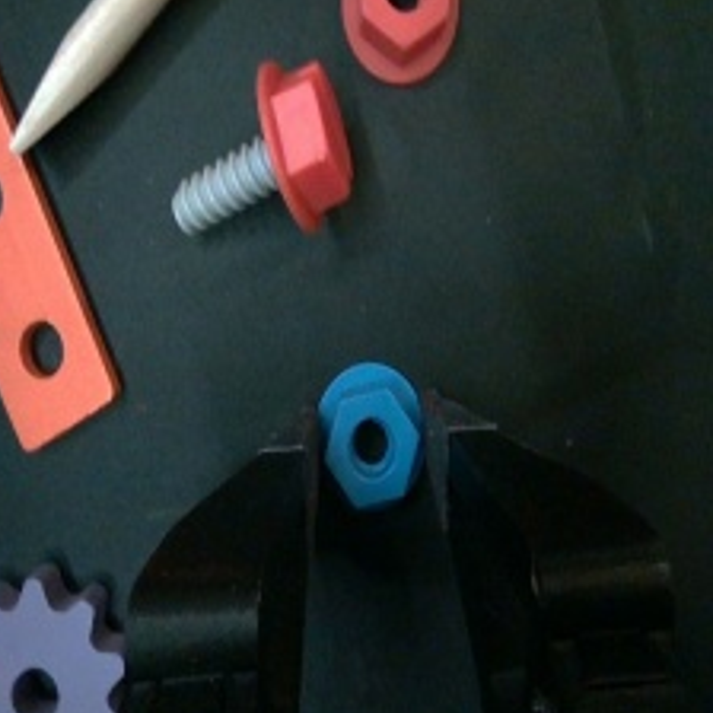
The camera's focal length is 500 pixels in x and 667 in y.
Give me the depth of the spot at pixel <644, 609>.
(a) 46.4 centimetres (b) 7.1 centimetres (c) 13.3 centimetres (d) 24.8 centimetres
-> (b)
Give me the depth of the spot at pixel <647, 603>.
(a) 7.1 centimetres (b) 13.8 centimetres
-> (a)
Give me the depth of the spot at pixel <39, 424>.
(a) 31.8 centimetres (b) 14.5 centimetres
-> (b)
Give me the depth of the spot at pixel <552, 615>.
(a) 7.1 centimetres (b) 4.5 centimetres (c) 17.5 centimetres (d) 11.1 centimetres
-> (a)
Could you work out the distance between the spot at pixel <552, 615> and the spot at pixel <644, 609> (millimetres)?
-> 14 millimetres
